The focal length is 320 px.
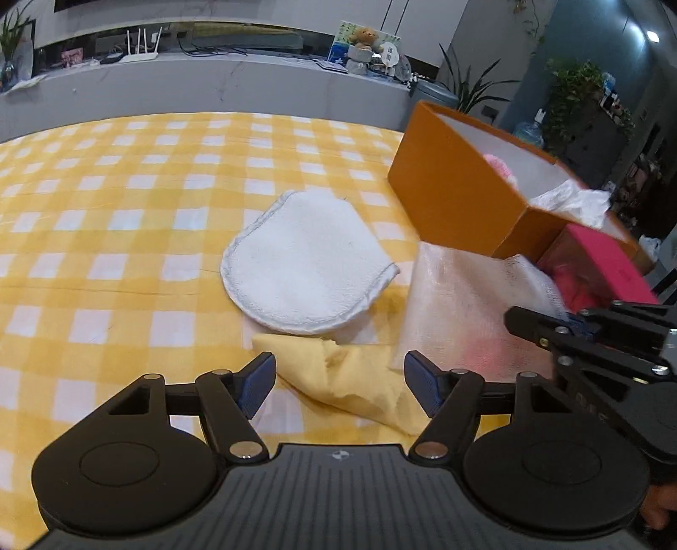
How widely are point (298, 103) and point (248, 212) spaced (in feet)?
4.81

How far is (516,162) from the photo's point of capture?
15.64 inches

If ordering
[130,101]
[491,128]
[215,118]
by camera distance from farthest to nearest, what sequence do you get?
[130,101], [215,118], [491,128]

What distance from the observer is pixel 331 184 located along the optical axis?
344 millimetres

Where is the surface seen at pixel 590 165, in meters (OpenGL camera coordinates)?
(2.377, 1.114, -2.120)

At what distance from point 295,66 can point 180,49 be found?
26.07 inches

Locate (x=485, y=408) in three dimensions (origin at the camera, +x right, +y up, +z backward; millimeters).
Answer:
(45, -39, -85)

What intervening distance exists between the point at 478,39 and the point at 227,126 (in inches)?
81.32

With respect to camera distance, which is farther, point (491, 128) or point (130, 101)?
point (130, 101)

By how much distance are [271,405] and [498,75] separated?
2.49 metres

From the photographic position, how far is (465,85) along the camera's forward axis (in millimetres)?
1627

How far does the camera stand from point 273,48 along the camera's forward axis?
4.466 ft

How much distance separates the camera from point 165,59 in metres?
1.04

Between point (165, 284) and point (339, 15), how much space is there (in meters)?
1.82

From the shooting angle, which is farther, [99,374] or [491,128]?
[491,128]

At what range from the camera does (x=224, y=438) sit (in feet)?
0.21

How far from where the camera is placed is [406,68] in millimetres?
1557

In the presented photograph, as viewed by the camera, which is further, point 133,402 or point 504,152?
point 504,152

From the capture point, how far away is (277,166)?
0.34 metres

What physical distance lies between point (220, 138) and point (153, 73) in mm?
1303

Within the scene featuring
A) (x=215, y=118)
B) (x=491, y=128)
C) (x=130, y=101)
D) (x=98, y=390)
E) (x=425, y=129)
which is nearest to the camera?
(x=98, y=390)

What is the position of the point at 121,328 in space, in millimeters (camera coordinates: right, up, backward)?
(-141, -29, -167)

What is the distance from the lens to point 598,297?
0.18m
